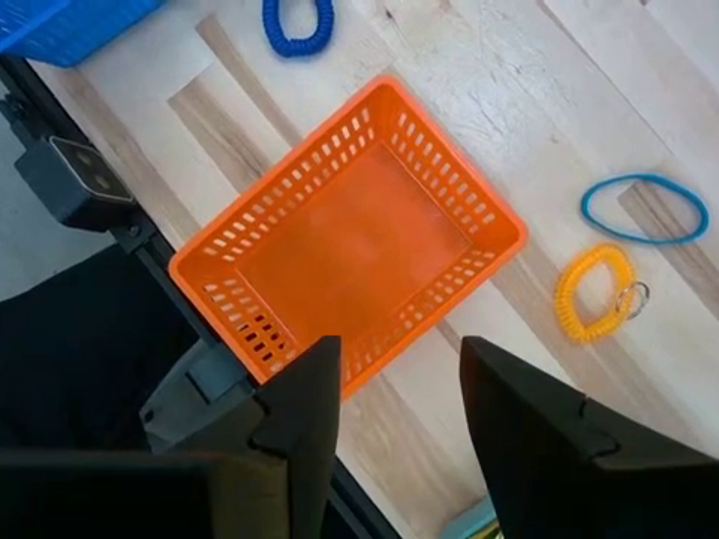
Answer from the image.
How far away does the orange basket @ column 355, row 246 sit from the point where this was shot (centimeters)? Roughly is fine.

30 cm

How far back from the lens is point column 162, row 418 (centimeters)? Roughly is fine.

31 cm

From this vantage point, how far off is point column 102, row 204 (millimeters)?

271 mm

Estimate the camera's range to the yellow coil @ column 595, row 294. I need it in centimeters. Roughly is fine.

30 cm

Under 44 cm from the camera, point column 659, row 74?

yes

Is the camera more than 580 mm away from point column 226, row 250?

no

